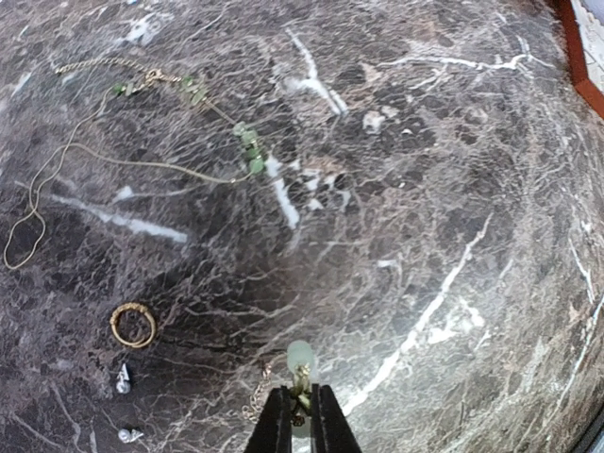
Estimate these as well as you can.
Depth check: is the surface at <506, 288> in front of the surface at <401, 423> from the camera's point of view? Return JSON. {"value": false}
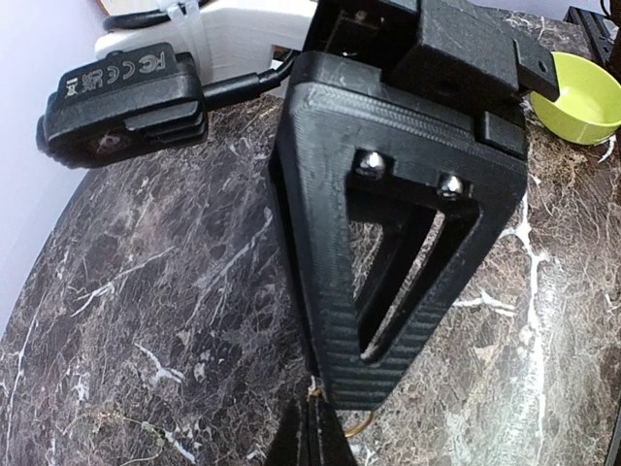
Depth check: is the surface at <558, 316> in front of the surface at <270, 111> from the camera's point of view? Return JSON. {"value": true}
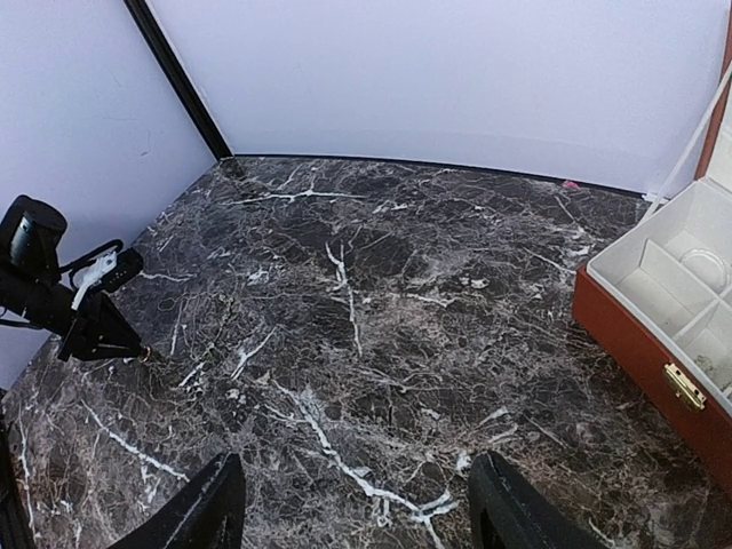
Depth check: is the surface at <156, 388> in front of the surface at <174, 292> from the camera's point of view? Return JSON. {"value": true}
